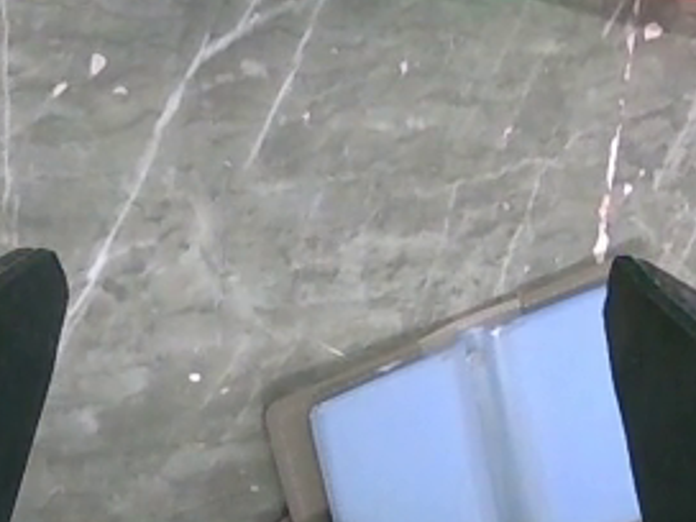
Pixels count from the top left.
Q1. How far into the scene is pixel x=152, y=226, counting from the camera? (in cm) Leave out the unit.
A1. 30.8

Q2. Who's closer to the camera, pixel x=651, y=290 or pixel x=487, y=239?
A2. pixel x=651, y=290

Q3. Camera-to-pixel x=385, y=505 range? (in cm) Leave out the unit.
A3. 34.3

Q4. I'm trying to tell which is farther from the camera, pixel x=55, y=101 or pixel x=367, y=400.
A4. pixel x=367, y=400

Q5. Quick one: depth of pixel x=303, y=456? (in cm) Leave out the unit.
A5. 34.3

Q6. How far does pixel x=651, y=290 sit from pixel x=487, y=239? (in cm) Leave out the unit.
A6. 22.3

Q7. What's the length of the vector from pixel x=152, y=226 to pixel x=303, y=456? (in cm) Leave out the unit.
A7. 9.5

